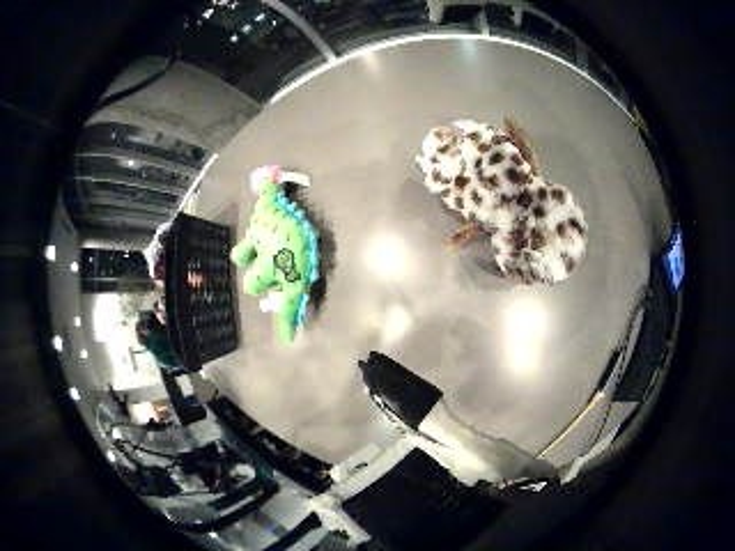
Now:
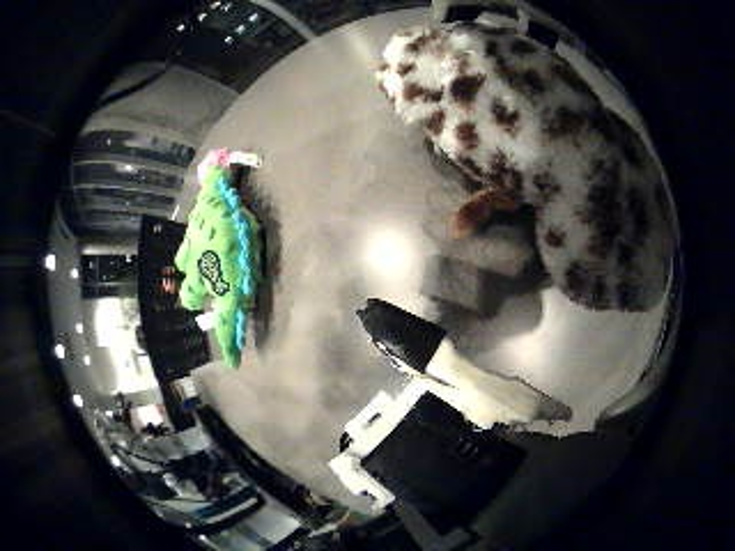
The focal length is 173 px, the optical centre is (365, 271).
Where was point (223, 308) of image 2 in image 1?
[292, 291]
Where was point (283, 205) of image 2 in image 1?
[333, 220]
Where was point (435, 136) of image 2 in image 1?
[443, 198]
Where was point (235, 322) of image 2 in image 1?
[300, 302]
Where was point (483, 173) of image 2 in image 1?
[465, 218]
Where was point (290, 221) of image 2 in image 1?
[343, 232]
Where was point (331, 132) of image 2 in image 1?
[373, 171]
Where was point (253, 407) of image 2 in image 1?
[287, 383]
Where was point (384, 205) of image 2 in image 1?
[410, 228]
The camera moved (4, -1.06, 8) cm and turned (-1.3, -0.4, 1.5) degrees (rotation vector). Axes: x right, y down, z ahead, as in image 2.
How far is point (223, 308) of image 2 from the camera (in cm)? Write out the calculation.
In image 1: (292, 291)
Lens distortion: too large to triangulate
Depth by eye ≈ 12.9 cm
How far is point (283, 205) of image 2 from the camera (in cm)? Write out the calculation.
In image 1: (333, 220)
Lens distortion: too large to triangulate
Depth by eye ≈ 15.5 cm
